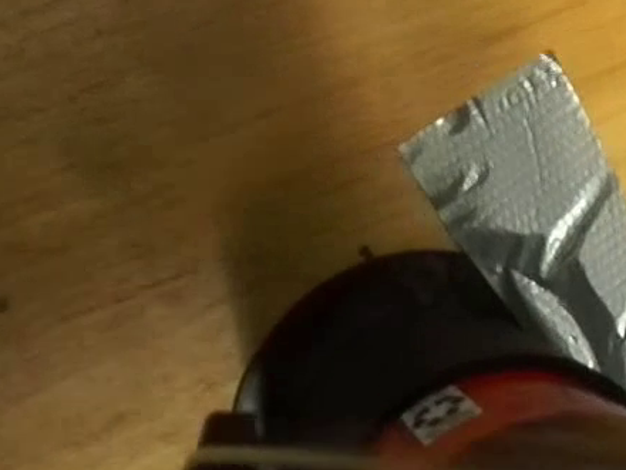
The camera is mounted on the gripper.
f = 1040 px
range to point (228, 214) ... 10.4in
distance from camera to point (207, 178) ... 10.3in
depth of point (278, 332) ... 10.6in
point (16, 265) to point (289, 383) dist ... 2.9in
